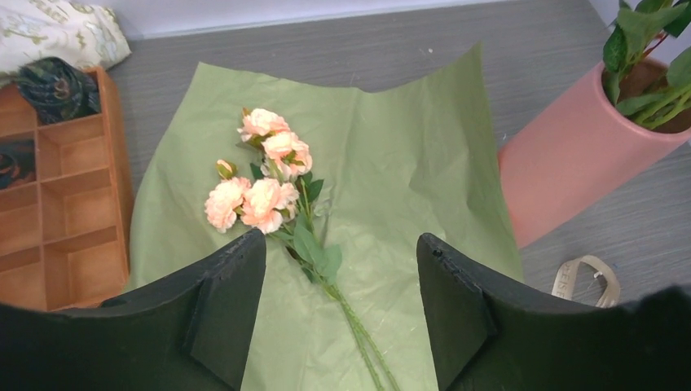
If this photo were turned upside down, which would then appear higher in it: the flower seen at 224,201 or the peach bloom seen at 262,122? the flower
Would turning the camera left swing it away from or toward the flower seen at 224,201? toward
